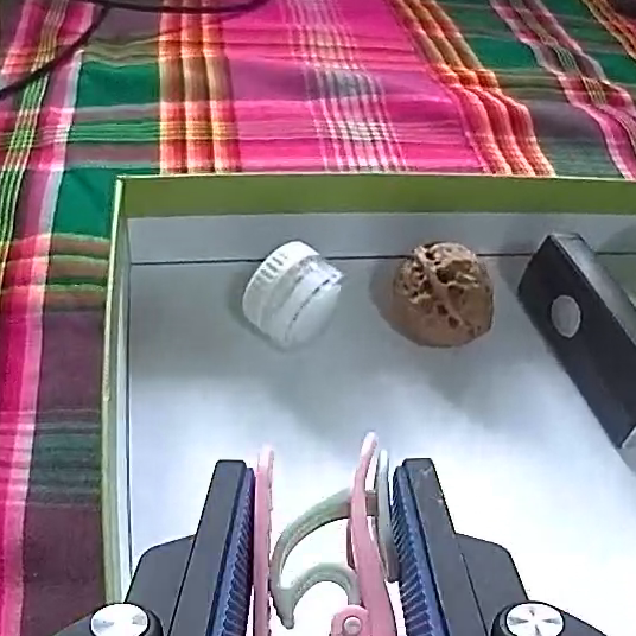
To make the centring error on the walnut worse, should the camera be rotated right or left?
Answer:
left
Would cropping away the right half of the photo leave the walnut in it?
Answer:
no
